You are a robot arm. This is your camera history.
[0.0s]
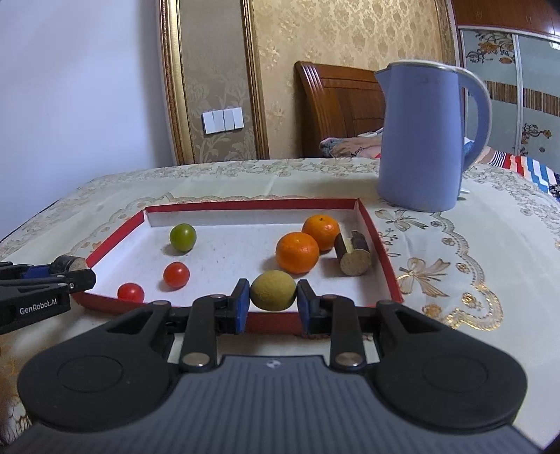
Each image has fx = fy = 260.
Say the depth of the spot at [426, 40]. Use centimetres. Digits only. 161.3
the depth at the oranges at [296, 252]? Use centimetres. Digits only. 24.3
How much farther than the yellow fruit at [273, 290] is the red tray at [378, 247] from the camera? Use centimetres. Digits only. 10.7
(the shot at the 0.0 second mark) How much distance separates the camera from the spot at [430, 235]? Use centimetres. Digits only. 29.2
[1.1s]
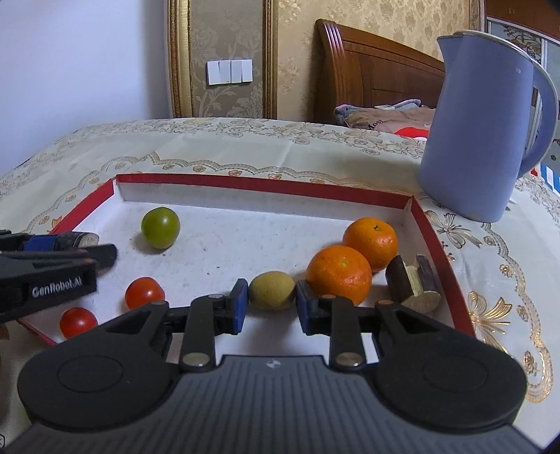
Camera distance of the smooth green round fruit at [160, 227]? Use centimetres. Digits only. 19.5
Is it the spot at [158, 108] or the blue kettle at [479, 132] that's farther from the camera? spot at [158, 108]
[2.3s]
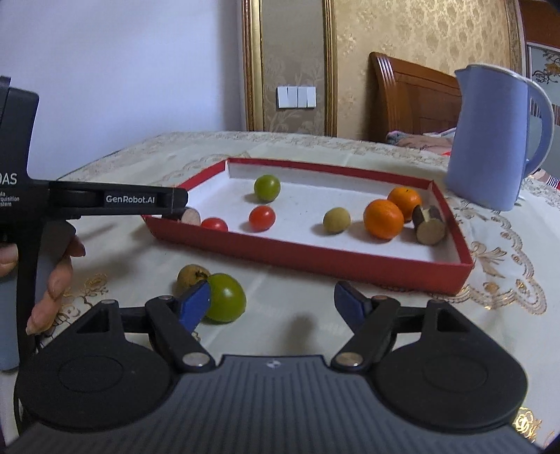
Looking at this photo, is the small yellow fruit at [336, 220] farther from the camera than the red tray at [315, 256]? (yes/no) yes
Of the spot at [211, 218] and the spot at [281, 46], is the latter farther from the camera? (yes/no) yes
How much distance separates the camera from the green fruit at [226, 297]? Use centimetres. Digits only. 16.6
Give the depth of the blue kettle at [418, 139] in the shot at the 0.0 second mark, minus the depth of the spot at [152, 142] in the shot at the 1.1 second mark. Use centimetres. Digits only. -11.4
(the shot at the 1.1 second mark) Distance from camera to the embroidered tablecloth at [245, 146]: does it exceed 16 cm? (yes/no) yes
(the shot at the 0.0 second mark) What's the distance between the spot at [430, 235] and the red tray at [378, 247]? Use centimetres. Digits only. 11.1
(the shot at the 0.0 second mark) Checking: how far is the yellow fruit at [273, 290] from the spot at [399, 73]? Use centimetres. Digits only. 36.3
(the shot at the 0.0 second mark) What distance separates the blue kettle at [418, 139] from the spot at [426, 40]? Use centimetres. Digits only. 231.2
